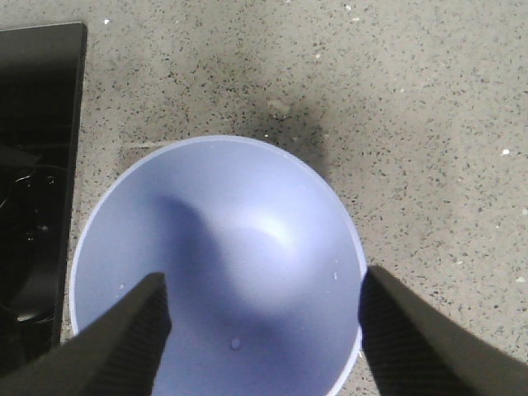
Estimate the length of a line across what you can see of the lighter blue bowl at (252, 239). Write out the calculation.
Real size: about 15.0 cm
Edges: (73, 266), (365, 266)
Size in the image = 365 - 73 = 292 px
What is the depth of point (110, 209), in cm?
22.3
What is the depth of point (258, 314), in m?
0.250
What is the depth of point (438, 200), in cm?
25.6
